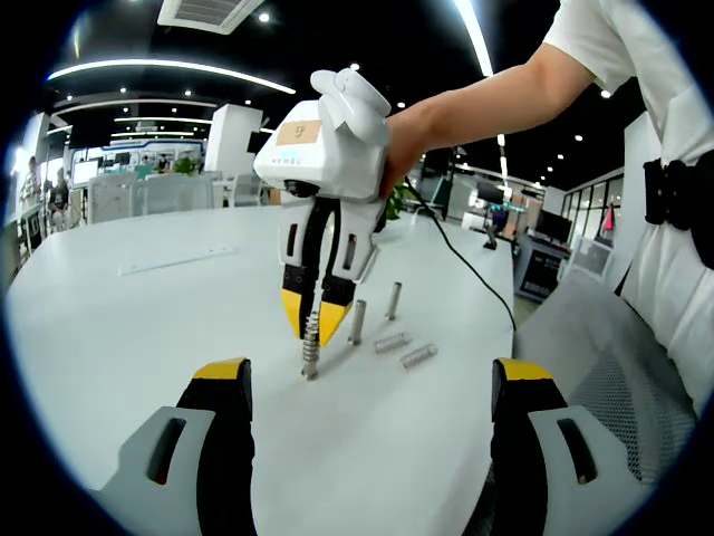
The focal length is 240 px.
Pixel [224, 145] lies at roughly 442 cm from the camera.
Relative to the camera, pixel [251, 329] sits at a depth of 26 cm.
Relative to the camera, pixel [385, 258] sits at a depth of 64 cm.
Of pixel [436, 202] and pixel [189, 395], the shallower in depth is pixel [189, 395].
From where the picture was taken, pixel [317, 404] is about 18 cm away.
